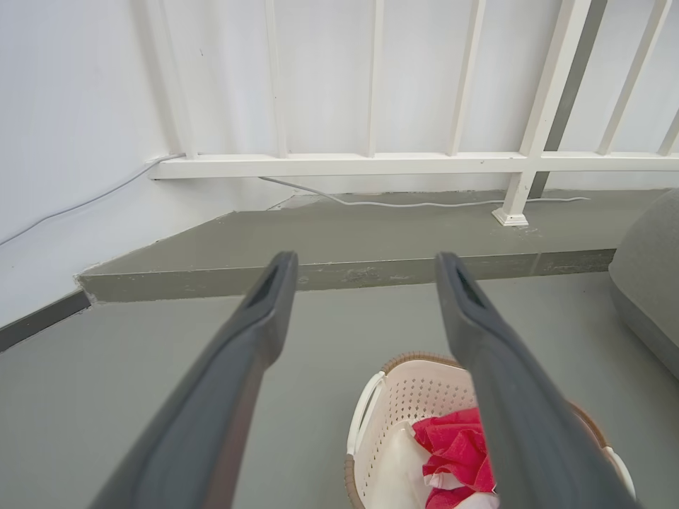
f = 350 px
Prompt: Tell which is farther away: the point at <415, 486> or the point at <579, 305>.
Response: The point at <579, 305>

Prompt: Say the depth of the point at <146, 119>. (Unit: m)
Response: 0.675 meters

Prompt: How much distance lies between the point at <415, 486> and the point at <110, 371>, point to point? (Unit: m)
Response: 0.546 meters

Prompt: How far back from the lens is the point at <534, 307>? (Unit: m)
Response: 0.744 meters

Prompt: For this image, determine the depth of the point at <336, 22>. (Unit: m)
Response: 0.806 meters

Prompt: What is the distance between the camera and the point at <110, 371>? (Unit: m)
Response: 0.627 meters

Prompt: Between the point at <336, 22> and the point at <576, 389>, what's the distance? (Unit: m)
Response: 0.930 meters

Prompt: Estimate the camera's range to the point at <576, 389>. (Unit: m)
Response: 0.586 meters

